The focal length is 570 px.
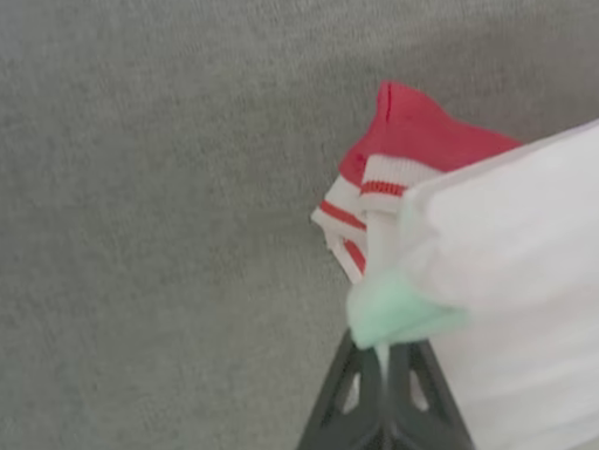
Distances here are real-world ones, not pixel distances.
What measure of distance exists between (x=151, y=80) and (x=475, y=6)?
110 mm

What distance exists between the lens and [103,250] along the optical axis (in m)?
0.195

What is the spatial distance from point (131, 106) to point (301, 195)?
60 millimetres

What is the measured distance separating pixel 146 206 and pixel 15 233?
4.1 centimetres

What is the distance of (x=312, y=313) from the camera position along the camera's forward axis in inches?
7.67

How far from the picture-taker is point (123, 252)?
19.5cm

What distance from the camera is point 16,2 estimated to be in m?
0.197

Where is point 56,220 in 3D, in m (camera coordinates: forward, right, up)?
(0.196, -0.075, 0.001)

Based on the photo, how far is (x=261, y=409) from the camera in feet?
0.643

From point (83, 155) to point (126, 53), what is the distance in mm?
35

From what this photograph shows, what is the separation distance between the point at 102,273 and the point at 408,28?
129 millimetres

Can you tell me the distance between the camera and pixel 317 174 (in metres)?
0.194

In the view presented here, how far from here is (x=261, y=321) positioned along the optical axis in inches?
7.68

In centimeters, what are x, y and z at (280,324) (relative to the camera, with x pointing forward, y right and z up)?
(19.5, -0.6, -3.3)

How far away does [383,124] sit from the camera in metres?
0.183

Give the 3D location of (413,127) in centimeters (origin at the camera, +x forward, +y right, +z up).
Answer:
(18.1, 3.7, 3.1)

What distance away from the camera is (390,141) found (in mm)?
177

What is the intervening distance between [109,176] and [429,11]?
118 millimetres
